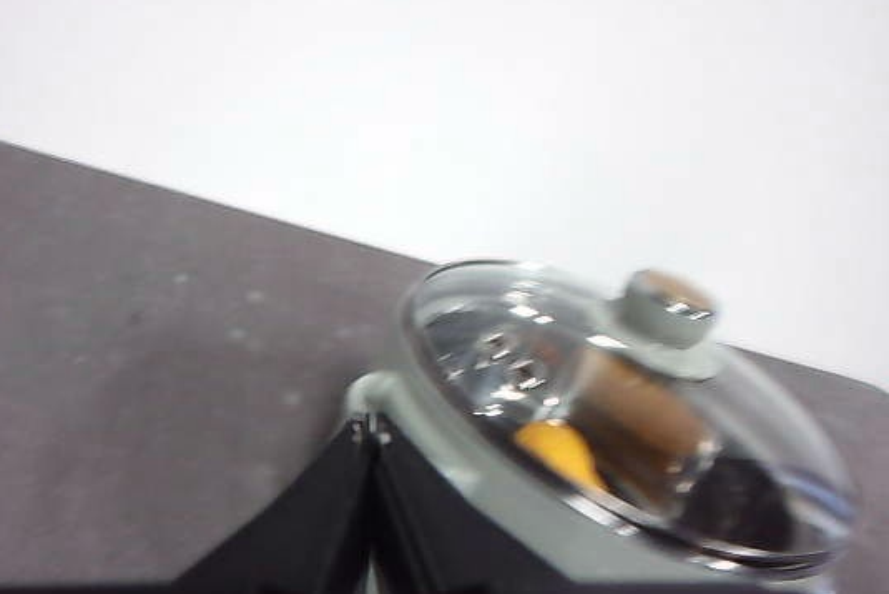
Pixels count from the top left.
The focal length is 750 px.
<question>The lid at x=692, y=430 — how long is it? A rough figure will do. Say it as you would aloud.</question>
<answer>twenty-four centimetres</answer>
